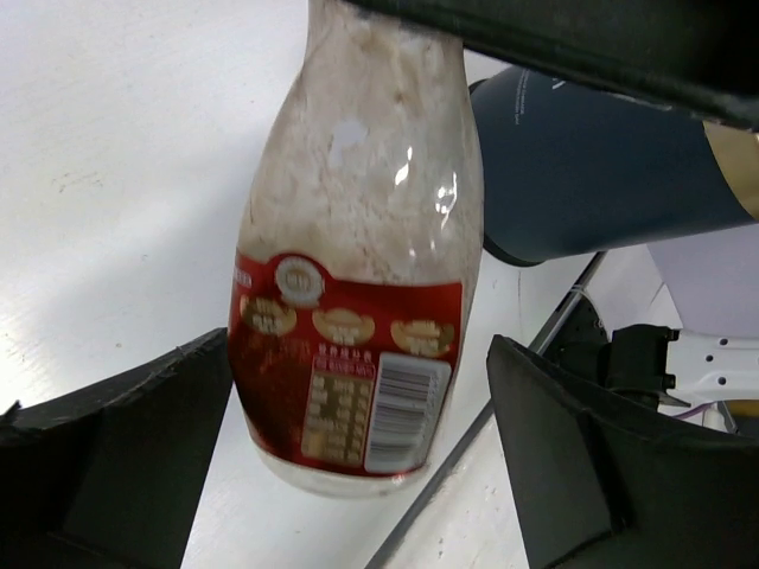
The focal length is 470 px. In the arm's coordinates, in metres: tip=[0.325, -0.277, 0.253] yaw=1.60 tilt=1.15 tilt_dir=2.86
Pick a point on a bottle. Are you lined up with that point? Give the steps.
Bottle: at (357, 267)
Where the gripper would land if lowered straight down: (360, 340)
Offset right in the picture ≈ -0.022 m
Offset up in the picture ≈ 0.015 m
Picture right, in the arm's axes = (cos(yaw), sin(yaw)) = (cos(1.60), sin(1.60)) = (-0.029, 1.000)
Picture up, in the arm's axes = (-sin(yaw), cos(yaw)) = (-1.000, -0.029)
Move = offset right × picture right + offset up × picture up = -0.022 × (-0.029, 1.000) + 0.015 × (-1.000, -0.029) = (-0.014, -0.022) m
Target = tip + move = (0.325, -0.277) + (-0.014, -0.022) = (0.311, -0.299) m
Length of the move = √((-0.014)² + (-0.022)²) = 0.026 m
Lined up (within 0.02 m)? 0.026 ≥ 0.02, so no
